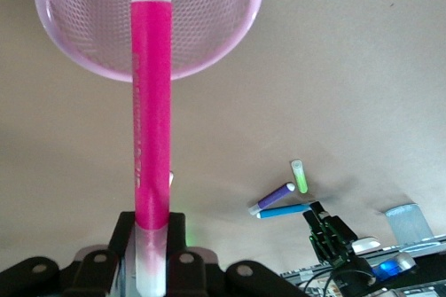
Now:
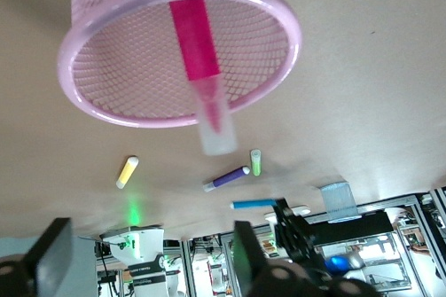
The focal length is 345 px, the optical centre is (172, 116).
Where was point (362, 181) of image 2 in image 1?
[434, 202]
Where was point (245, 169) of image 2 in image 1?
[289, 186]
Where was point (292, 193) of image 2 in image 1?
[353, 220]
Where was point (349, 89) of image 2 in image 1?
[384, 77]
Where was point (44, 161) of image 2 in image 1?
[81, 179]
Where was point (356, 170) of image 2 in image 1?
[422, 187]
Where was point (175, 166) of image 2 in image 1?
[213, 183]
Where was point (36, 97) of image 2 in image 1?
[63, 104]
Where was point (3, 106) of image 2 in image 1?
[35, 115]
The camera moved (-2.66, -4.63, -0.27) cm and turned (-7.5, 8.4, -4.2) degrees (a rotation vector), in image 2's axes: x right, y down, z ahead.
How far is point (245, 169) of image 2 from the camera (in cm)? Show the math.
Same point in image 1: (289, 186)
Lens distortion: small
Corrected for the turn = (289, 186) rotated by (7.5, -8.4, 4.2) degrees = (230, 144)
Shift in y = 144 − 169 = -25 px
Pixels from centre = 144 − 116 = 28 px
Depth = (focal length × move down − pixels from centre × move ahead) ÷ shift = (345 × (-4.63) − 28 × (-0.27)) ÷ (-25) = (-1597.35 − (-7.56)) ÷ (-25) = -1589.79 ÷ (-25) = 63.6 cm
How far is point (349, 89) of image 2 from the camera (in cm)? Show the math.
Same point in image 1: (384, 77)
Lens distortion: small
Corrected for the turn = (384, 77) rotated by (7.5, -8.4, 4.2) degrees = (327, 48)
Shift in y = 48 − 89 = -41 px
Pixels from centre = 48 − 116 = -68 px
Depth = (focal length × move down − pixels from centre × move ahead) ÷ shift = (345 × (-4.63) − (-68) × (-0.27)) ÷ (-41) = (-1597.35 − 18.36) ÷ (-41) = -1615.71 ÷ (-41) = 39.4 cm
